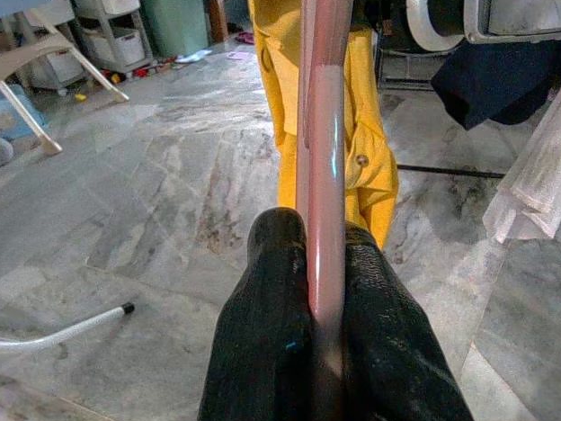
1. hey which is further back, the point at <191, 166> or the point at <187, 315>
a. the point at <191, 166>
b. the point at <187, 315>
a
2. Need depth of the point at <42, 139> from the camera.
a. 1.55 m
b. 0.81 m
a
3. Judging from the image, how far is the point at <176, 259> from the point at <42, 139>?
a. 2.01 m
b. 0.98 m
b
4. I'd like to know the distance between the point at <244, 199> and the point at <187, 315>.
a. 2.20 m
b. 1.01 m
c. 4.80 m
d. 0.46 m
d
5. Report the depth value at the point at <524, 252>.
a. 1.75 m
b. 0.34 m
c. 0.59 m
d. 1.02 m
d
6. How far is the point at <244, 199> from where the picture was taken?
a. 2.54 m
b. 10.41 m
c. 5.14 m
d. 1.25 m
d
